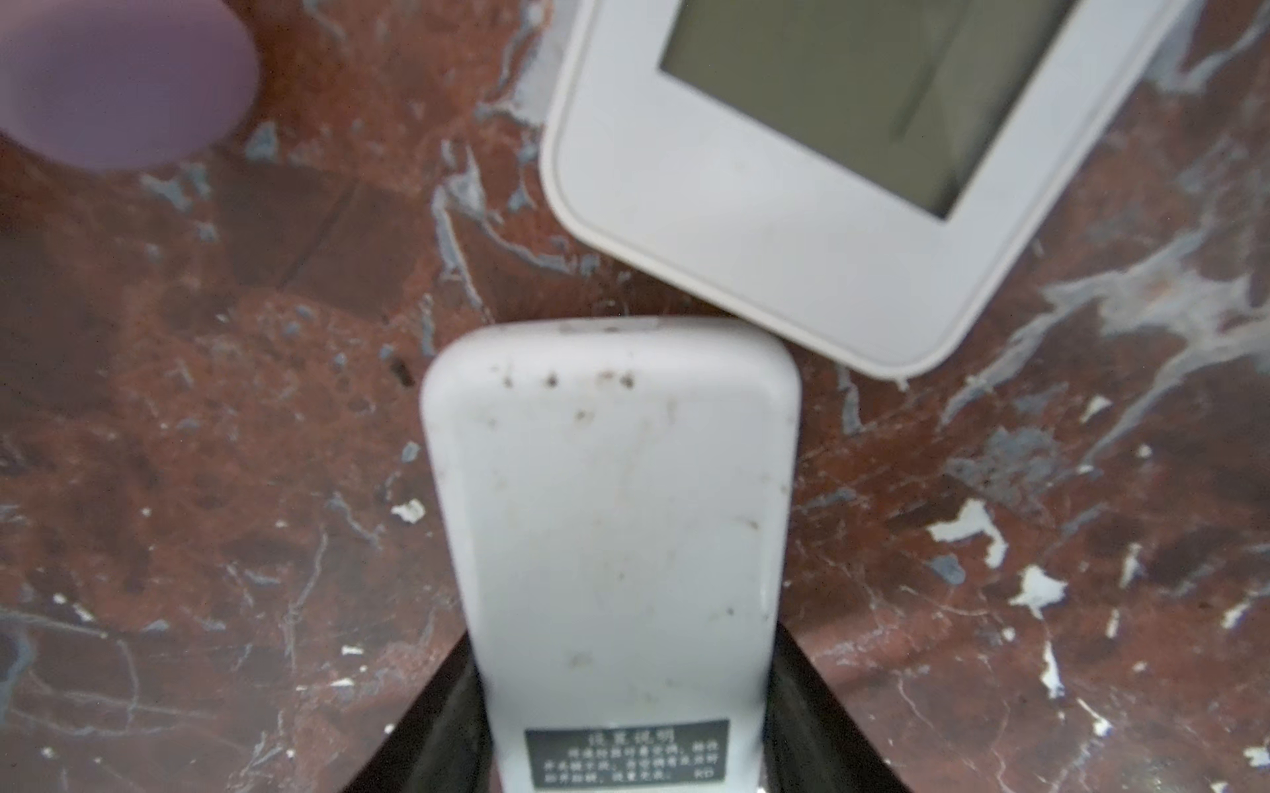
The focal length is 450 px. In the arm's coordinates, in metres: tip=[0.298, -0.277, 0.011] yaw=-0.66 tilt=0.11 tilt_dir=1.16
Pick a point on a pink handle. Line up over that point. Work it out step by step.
Pink handle: at (129, 80)
Where the gripper would land: (628, 652)
Error right in the picture: about -0.053 m
Error up in the picture: about 0.093 m
Picture right, in the arm's axes = (cos(yaw), sin(yaw)) = (cos(-0.66), sin(-0.66)) = (0.790, -0.613)
Picture up, in the arm's axes = (-sin(yaw), cos(yaw)) = (0.613, 0.790)
Move = error right * picture right + error up * picture up = -0.053 * (0.790, -0.613) + 0.093 * (0.613, 0.790) = (0.015, 0.106) m
Goal = tip + move = (0.298, -0.277) + (0.015, 0.106) = (0.313, -0.171) m
Length of the move = sqrt(0.015^2 + 0.106^2) = 0.107 m
Lined up to begin with (within 0.02 m)? 0.107 >= 0.02, so no
